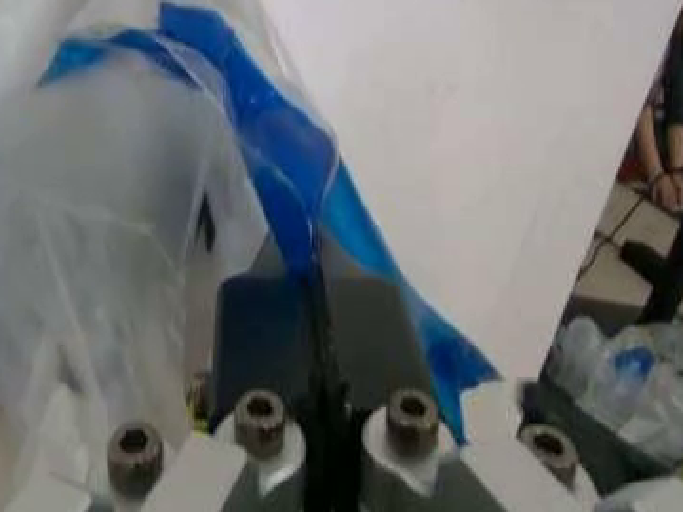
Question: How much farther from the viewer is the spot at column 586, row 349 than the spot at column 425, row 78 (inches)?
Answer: 27.9 inches

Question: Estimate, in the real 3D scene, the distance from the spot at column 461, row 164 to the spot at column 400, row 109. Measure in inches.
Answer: 3.2 inches

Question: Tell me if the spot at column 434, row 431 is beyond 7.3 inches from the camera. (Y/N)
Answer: N

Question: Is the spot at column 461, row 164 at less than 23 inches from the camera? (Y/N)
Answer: Y

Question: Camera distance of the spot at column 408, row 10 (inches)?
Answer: 14.8 inches

